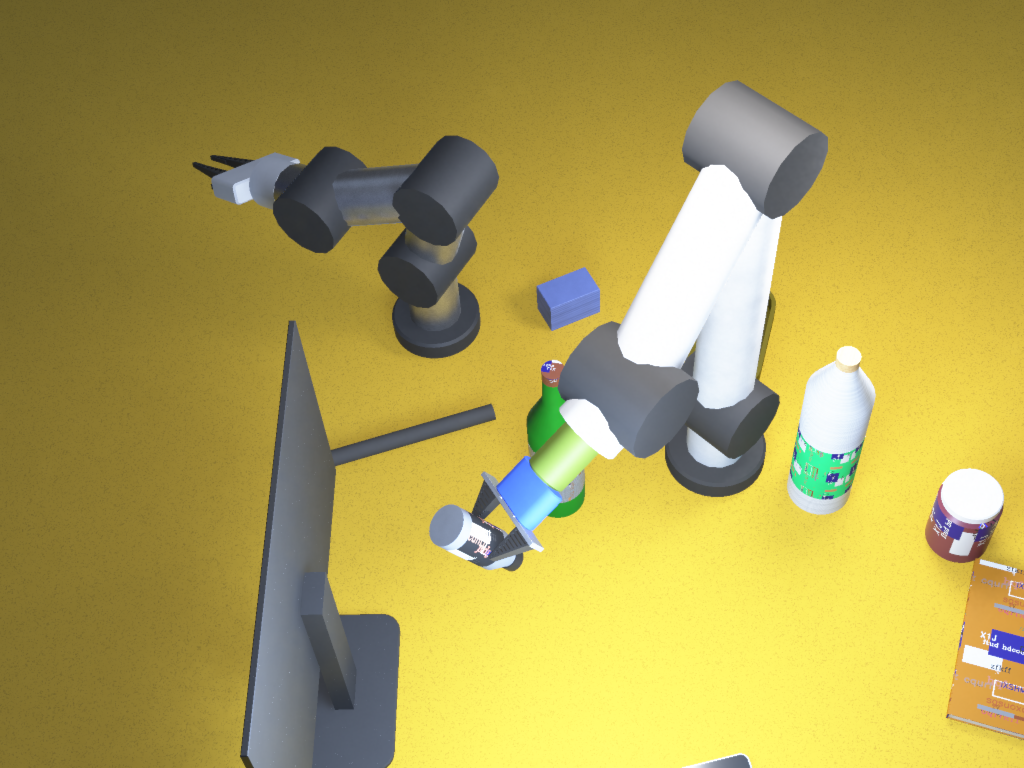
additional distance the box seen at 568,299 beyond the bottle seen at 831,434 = 0.33m
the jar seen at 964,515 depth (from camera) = 1.90m
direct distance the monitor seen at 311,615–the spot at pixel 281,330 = 0.71m
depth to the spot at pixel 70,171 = 2.51m
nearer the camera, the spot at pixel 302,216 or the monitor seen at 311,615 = The monitor seen at 311,615
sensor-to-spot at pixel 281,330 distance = 2.28m
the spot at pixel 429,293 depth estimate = 2.11m
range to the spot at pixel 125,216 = 2.44m
